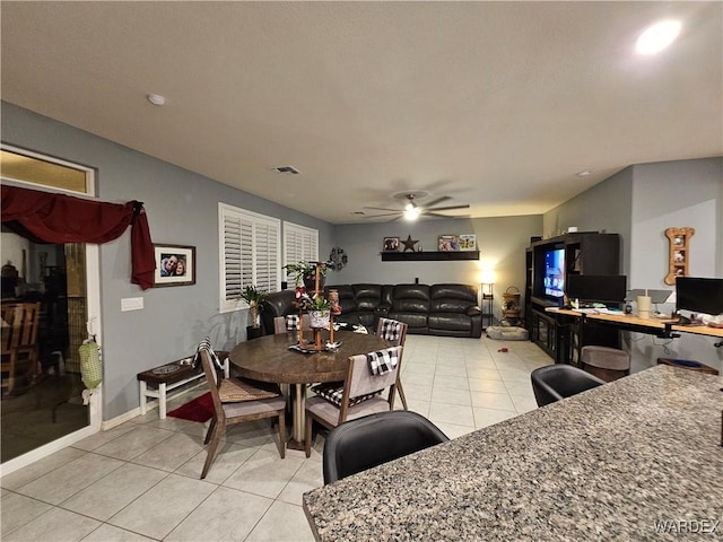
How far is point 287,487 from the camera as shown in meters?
2.07

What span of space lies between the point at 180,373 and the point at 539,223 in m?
7.32

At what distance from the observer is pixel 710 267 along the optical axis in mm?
3332

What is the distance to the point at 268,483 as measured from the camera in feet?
6.89

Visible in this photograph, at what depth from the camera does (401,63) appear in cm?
179

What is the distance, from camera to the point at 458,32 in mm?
1556

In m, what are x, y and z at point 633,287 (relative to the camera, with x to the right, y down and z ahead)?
(3.20, 0.19, 3.56)

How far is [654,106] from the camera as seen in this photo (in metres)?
2.26

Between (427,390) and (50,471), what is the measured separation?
3414 millimetres

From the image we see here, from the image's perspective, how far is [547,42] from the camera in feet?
5.32

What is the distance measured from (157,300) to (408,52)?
3.37m

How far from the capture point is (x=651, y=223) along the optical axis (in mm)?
3471

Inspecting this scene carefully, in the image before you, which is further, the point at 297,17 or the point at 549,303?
the point at 549,303

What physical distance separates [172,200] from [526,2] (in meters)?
3.67

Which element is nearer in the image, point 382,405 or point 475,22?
point 475,22

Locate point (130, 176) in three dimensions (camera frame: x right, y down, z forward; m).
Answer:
(-2.33, -0.95, 3.05)

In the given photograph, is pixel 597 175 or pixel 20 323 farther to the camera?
pixel 597 175

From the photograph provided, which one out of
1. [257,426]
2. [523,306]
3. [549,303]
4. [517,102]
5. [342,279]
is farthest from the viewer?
[342,279]

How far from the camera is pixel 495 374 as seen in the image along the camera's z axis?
4.20 meters

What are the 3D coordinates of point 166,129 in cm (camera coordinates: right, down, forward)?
(-169, -123, 262)

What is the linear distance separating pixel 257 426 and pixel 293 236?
13.4 feet

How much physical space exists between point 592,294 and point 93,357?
5.34 meters

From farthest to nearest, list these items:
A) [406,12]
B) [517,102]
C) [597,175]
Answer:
[597,175]
[517,102]
[406,12]
